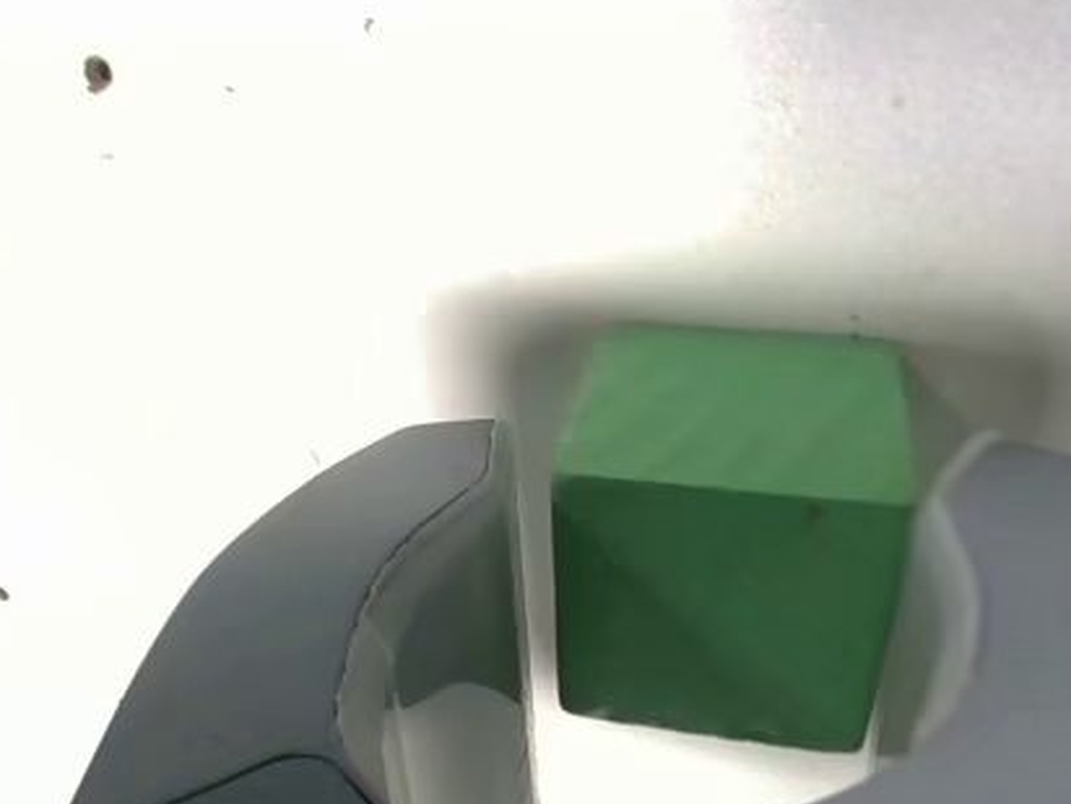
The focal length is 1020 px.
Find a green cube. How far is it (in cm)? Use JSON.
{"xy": [731, 490], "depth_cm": 10.9}
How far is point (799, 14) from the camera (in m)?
0.12
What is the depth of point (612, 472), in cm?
11.3
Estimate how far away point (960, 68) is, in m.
0.12
